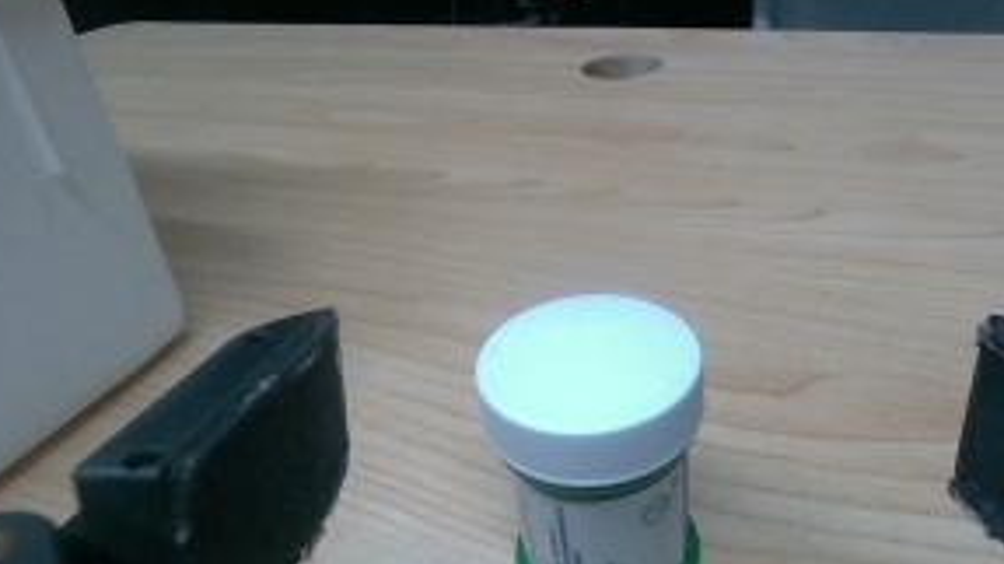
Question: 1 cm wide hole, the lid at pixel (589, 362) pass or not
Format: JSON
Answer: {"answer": false}

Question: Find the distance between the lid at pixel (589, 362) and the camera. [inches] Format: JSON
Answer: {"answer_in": 5.2}

